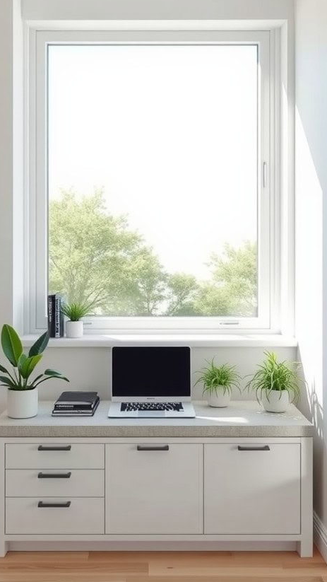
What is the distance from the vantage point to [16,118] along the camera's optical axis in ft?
10.8

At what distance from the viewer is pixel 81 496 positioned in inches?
111

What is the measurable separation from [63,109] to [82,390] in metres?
1.47

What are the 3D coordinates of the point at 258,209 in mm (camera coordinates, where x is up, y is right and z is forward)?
(426, 496, 3521)

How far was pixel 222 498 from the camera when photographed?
283 cm

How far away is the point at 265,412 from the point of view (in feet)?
10.1

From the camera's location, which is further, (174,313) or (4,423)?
(174,313)

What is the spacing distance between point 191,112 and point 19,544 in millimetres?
2250

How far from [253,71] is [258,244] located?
2.97 ft

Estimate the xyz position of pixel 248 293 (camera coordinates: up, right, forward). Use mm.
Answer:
(-11, 447, 3549)

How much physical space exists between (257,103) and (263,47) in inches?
11.1

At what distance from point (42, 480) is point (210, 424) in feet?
2.44

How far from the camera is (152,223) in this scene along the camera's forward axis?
139 inches

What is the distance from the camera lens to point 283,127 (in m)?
3.45

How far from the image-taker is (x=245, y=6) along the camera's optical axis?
131 inches

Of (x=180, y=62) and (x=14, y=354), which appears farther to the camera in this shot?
(x=180, y=62)

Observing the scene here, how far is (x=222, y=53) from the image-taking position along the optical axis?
349 centimetres

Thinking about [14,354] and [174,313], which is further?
[174,313]

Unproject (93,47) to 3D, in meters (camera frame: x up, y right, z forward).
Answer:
(1.28, -0.37, 3.50)

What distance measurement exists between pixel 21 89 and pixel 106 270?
1.02 m

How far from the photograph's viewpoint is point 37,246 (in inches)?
138
